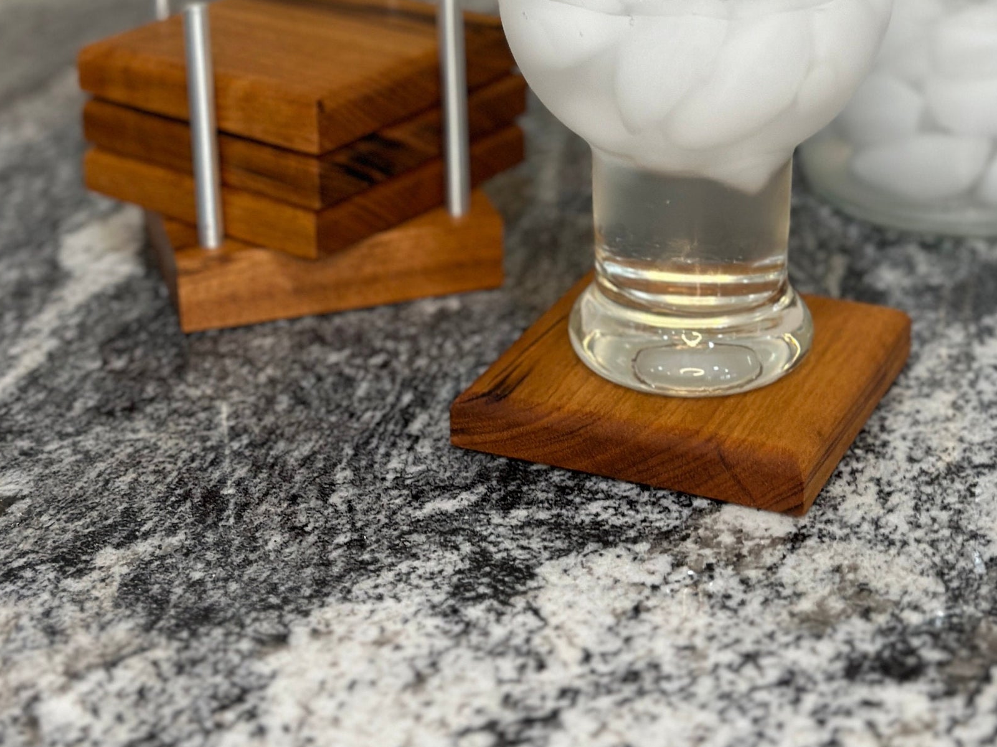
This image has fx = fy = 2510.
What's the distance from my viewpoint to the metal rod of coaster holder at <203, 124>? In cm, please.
69 cm

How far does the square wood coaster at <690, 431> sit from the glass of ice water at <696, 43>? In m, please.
0.10 m

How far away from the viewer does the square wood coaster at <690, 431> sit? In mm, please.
621 mm

